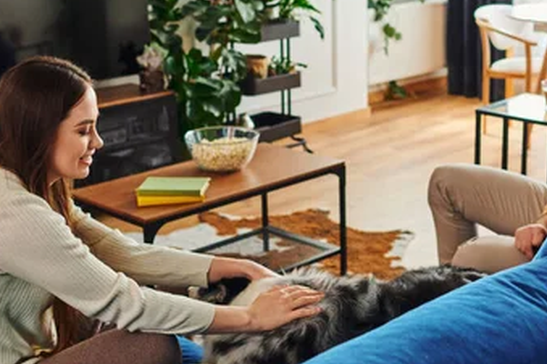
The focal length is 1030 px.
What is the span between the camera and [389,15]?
21.6ft

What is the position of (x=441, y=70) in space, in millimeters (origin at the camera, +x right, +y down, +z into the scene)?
(1175, -786, 7147)

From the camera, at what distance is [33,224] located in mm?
1821

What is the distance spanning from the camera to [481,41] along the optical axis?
6.35m

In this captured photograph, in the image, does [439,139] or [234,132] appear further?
[439,139]

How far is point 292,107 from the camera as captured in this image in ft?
19.2

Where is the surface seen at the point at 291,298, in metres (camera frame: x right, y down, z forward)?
(0.03, 0.20, 1.74)

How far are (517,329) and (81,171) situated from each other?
3.06 ft

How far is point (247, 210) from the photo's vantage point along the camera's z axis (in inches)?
180

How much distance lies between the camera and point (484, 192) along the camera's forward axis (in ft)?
10.0

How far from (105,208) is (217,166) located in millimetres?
438

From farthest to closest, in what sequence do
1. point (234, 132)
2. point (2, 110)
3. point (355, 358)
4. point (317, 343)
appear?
point (234, 132)
point (2, 110)
point (317, 343)
point (355, 358)

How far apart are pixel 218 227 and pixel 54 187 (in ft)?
7.56

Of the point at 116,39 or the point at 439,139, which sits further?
the point at 439,139

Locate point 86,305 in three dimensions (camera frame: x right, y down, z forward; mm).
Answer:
(-330, 218, 1860)

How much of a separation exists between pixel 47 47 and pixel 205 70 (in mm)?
757

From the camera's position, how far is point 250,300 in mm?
1929

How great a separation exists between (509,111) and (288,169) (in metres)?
0.91

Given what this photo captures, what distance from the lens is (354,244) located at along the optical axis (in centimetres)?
405

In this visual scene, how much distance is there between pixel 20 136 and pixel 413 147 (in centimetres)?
391

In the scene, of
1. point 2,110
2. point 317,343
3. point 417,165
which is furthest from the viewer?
point 417,165

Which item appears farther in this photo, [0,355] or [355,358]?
[0,355]

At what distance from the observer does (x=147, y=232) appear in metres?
3.11
